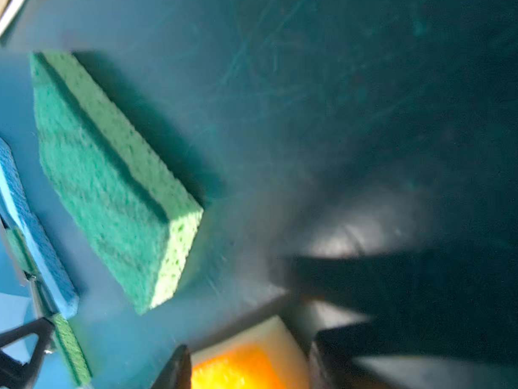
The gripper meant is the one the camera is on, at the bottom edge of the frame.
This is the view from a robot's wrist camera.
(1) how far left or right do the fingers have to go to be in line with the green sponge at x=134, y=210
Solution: Close to 1.7 inches left.
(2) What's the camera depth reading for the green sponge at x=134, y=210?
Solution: It's 4.3 inches away.
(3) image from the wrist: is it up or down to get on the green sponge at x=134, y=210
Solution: Looks like up.
